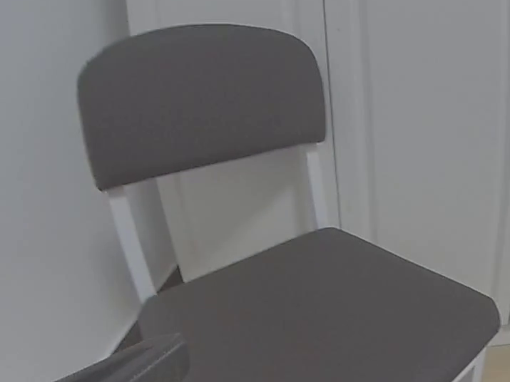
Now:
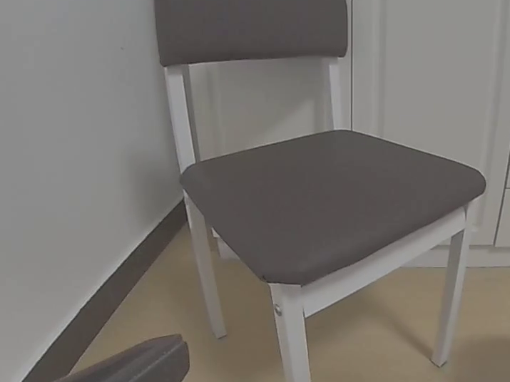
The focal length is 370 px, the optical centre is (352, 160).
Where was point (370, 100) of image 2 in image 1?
[359, 183]
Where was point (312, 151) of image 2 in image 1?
[289, 274]
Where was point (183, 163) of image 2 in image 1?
[141, 293]
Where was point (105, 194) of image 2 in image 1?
[74, 298]
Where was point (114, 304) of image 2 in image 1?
out of view
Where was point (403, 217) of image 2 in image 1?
out of view
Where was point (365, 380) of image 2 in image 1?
out of view
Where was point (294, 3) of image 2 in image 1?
[257, 89]
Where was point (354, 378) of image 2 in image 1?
out of view
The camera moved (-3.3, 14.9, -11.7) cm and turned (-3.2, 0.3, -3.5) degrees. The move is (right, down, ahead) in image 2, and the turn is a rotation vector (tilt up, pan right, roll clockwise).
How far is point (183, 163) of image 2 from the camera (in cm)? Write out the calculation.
In image 1: (141, 293)
Lens distortion: too large to triangulate
Depth by eye ≈ 60.9 cm
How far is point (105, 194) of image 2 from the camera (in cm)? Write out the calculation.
In image 1: (74, 298)
Lens distortion: too large to triangulate
Depth by eye ≈ 81.9 cm
